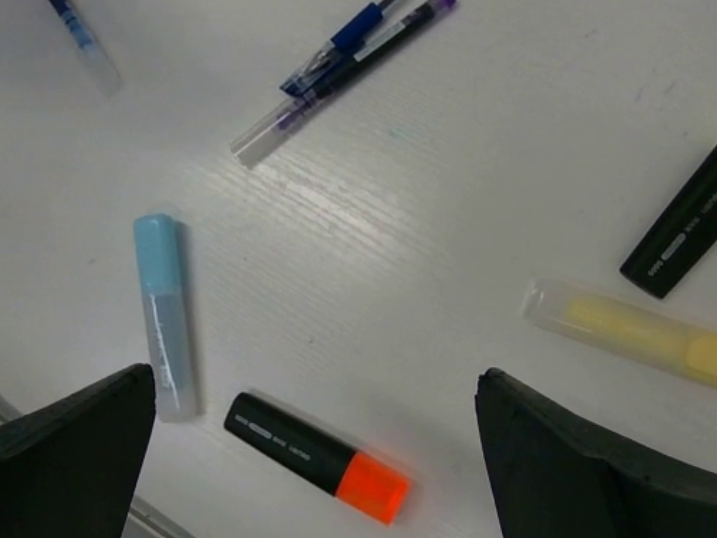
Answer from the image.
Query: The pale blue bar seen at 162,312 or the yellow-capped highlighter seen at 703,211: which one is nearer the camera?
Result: The yellow-capped highlighter.
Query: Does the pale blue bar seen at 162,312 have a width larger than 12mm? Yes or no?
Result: yes
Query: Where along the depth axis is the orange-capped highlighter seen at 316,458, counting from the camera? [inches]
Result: Estimated at 11.7in.
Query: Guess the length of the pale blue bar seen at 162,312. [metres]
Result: That's around 0.119m.
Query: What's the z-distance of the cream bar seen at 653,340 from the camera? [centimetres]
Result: The cream bar seen at 653,340 sits about 26.1cm away.
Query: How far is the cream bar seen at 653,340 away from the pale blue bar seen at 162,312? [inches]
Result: They're about 9.9in apart.
